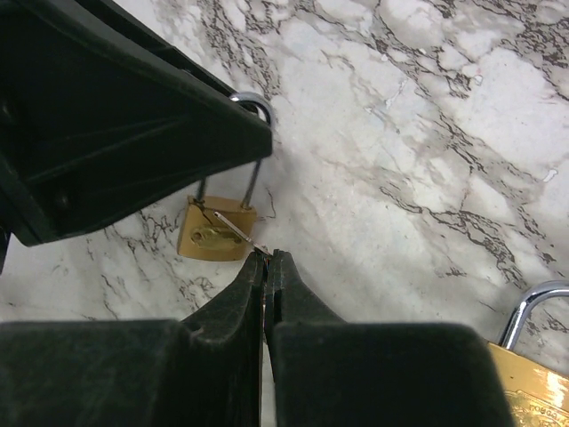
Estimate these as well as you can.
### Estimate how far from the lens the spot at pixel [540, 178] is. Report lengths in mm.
146 millimeters

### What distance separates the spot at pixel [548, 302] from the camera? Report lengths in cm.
13.9 centimeters

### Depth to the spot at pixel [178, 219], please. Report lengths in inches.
7.0 inches

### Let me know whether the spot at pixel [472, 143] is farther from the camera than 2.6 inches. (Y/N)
Y

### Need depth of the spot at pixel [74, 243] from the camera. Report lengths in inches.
7.5 inches

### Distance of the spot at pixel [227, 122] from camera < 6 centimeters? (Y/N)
N

